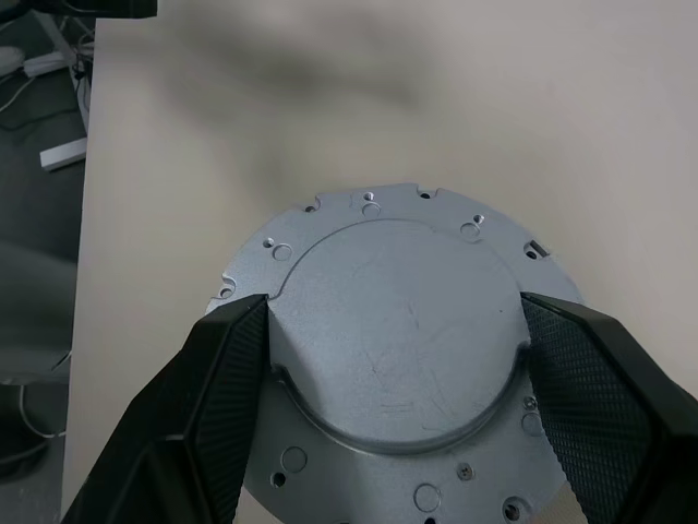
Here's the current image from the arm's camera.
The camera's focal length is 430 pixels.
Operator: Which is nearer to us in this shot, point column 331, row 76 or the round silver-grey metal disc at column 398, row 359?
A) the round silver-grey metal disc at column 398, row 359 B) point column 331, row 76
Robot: A
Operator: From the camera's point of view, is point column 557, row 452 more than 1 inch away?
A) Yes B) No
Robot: A
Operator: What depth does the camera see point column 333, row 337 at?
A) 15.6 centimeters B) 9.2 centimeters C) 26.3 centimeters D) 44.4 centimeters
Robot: B
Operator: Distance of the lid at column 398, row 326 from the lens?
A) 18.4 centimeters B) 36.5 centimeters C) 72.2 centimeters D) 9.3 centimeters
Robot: D
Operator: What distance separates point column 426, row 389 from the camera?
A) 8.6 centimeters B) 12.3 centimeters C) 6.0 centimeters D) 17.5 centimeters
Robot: A
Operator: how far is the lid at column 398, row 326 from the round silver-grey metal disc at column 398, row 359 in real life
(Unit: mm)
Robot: 7 millimeters.
